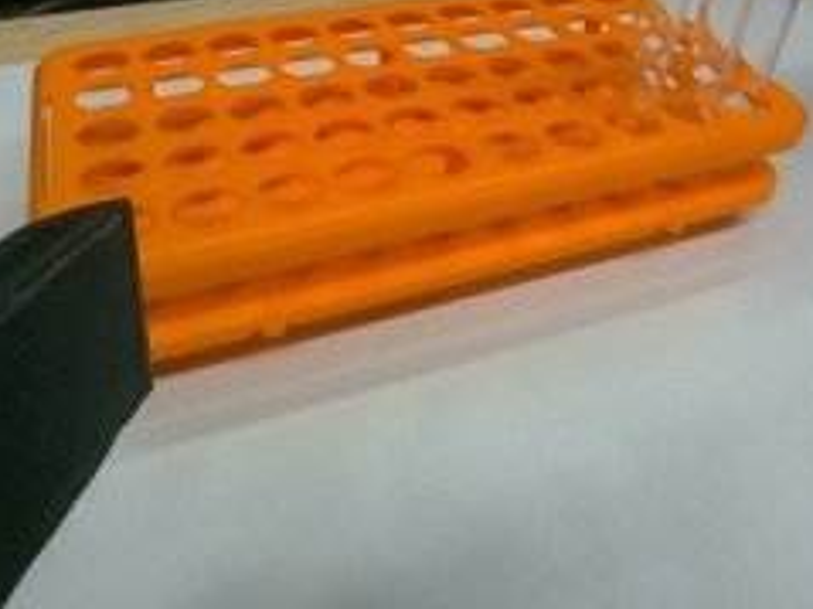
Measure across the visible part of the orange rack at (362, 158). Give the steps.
Physical size ≈ 24.1 cm
Opposite edges: (32, 216), (796, 102)
Apparent size = sqrt((796 - 32)^2 + (216 - 102)^2) = 772 px
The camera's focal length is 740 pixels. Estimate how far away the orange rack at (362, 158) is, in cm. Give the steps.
Distance from the camera = focal length * physical size / apparent size = 740 * 24.1 / 772 = 23.1 cm
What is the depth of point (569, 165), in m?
0.220
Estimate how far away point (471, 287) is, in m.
0.246
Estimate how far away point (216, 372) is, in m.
0.215
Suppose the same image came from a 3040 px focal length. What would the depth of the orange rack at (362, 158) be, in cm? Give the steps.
Distance from the camera = focal length * physical size / apparent size = 3040 * 24.1 / 772 = 94.9 cm
